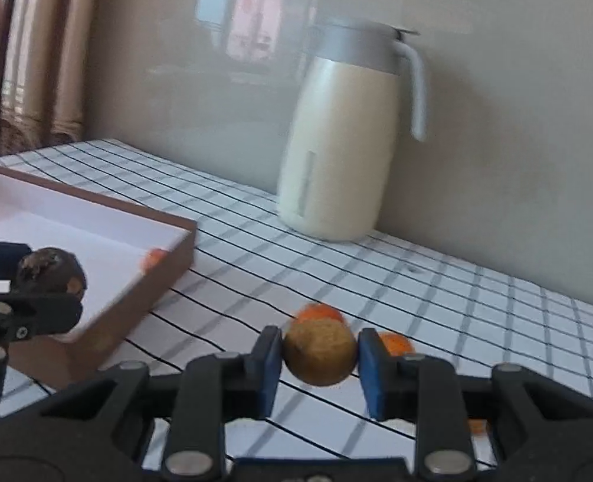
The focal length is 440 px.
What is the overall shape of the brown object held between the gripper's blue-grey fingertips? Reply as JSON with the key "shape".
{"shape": "round"}
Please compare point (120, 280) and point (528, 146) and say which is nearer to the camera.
point (120, 280)
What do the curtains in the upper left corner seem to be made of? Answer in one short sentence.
They seem to be made of fabric.
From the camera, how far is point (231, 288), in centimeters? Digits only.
41.5
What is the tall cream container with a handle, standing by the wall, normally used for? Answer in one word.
Pouring
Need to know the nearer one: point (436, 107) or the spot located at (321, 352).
spot located at (321, 352)
